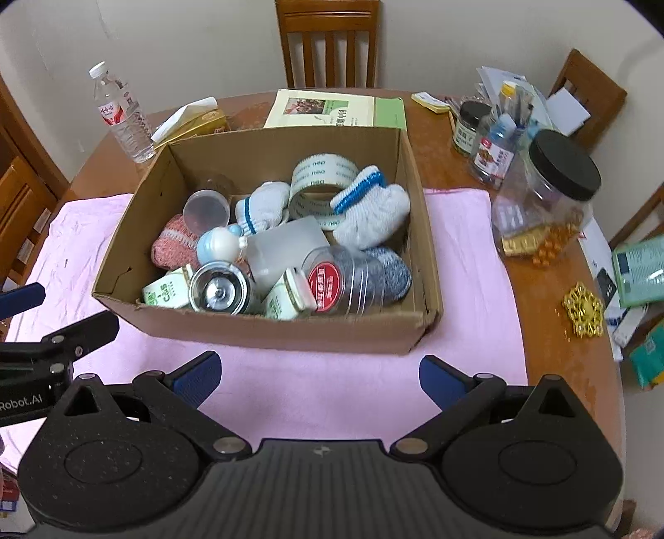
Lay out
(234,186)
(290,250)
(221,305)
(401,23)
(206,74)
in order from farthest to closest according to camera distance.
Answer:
(206,74)
(401,23)
(234,186)
(290,250)
(221,305)

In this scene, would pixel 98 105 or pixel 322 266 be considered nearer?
pixel 322 266

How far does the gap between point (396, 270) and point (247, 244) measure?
14.3cm

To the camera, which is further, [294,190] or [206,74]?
[206,74]

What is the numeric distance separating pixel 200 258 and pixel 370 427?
0.738ft

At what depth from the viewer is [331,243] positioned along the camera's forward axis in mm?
327

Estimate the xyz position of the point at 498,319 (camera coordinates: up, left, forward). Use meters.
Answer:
(-0.039, -0.193, 0.296)

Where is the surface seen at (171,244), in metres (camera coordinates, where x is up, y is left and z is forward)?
(0.042, 0.163, 0.309)

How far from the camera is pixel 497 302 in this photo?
1.000 ft

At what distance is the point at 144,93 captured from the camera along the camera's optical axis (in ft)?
3.661

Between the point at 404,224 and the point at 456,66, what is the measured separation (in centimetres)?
116.8

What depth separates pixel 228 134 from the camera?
31.5 cm

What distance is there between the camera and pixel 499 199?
33.5 cm

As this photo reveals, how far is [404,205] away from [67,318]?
1.503ft

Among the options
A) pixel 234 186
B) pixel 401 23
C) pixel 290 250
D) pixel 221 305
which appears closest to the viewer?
pixel 221 305

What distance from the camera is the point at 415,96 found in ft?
1.690

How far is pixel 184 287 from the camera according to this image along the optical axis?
28.8cm

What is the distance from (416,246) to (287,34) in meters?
1.137

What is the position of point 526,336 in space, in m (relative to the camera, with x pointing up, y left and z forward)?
(-0.059, -0.228, 0.285)

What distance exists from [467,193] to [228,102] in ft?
1.671

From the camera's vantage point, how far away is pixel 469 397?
75mm

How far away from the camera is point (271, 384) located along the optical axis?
0.929ft

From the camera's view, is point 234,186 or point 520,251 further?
point 234,186
